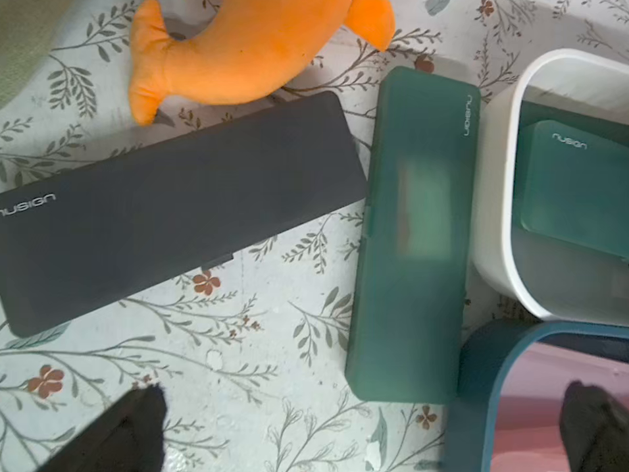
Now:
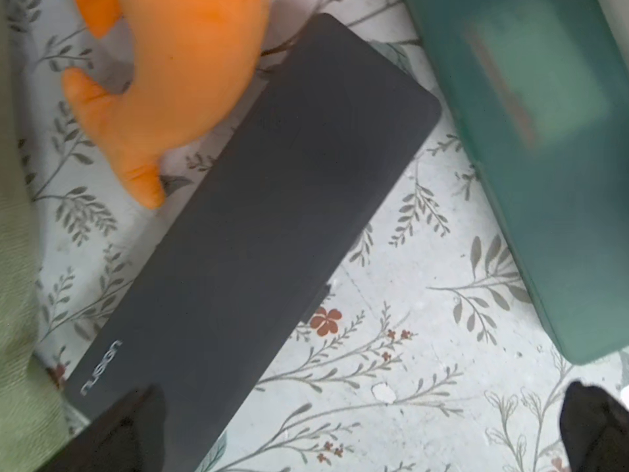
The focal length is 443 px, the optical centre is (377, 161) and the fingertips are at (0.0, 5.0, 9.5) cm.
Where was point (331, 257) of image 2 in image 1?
[248, 238]
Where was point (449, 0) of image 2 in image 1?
[401, 138]
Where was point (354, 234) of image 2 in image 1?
[266, 235]
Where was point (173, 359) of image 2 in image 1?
[79, 240]
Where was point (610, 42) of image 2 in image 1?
[467, 223]
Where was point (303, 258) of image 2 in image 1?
[227, 229]
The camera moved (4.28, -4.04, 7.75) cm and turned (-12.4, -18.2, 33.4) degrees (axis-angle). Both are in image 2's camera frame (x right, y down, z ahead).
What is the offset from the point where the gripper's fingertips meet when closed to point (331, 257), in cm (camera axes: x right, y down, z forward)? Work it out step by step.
In image 1: (248, 238)
Lens distortion: small
With the camera's turn undone = (248, 238) rotated by (12.4, 18.2, -33.4) degrees = (420, 161)
Shift in y = 161 − 257 = -96 px
Pixels from centre = 161 − 161 = 0 px
Depth = (focal length × move down − pixels from centre × move ahead) ÷ shift = (443 × (-4.04) − 0 × 7.75) ÷ (-96) = (-1789.72 − 0) ÷ (-96) = -1789.72 ÷ (-96) = 18.6 cm
Right of the camera ≈ -1.9 cm
Down from the camera ≈ 3.8 cm
From the fingertips = (right, down, depth) − fingertips = (-1.9, 3.8, 18.6) − (0.0, 5.0, 9.5) = (-1.9, -1.2, 9.1) cm
Between the fingers? no
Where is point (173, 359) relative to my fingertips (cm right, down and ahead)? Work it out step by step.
In image 1: (79, 240)
Lens distortion: small
With the camera's turn undone = (79, 240) rotated by (12.4, 18.2, -33.4) degrees = (303, 234)
Shift in x = 303 − 173 = 130 px
Pixels from centre = 303 − 377 = -74 px
Depth = (focal length × move right − pixels from centre × move ahead) ÷ shift = (443 × 4.28 − (-74) × 7.75) ÷ 130 = (1896.04 − (-573.5)) ÷ 130 = 2469.54 ÷ 130 = 19.0 cm
Right of the camera ≈ -8.7 cm
Down from the camera ≈ 8.0 cm
From the fingertips = (right, down, depth) − fingertips = (-8.7, 8.0, 19.0) − (0.0, 5.0, 9.5) = (-8.7, 3.0, 9.5) cm
Between the fingers? no
